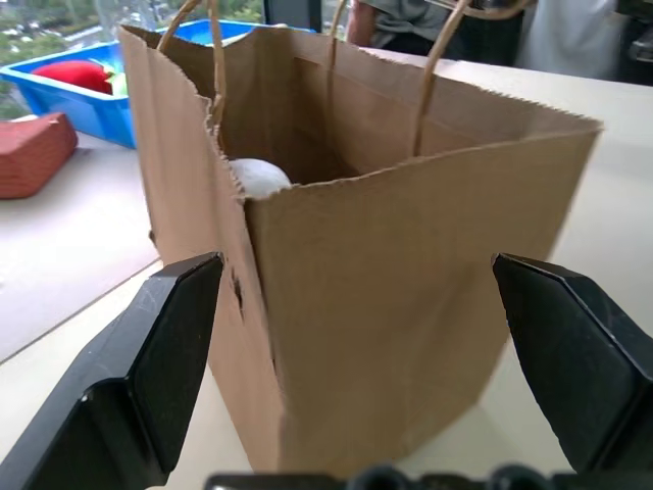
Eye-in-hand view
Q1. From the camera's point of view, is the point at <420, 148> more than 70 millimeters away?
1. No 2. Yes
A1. 2

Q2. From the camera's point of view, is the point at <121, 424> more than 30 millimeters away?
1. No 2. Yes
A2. 2

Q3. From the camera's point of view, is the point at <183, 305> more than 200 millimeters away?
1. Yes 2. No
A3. 2

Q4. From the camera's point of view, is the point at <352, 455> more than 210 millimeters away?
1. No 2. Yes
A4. 1

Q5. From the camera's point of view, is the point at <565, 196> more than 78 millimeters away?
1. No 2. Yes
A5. 2

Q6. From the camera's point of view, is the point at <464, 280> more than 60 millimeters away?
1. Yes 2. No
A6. 1

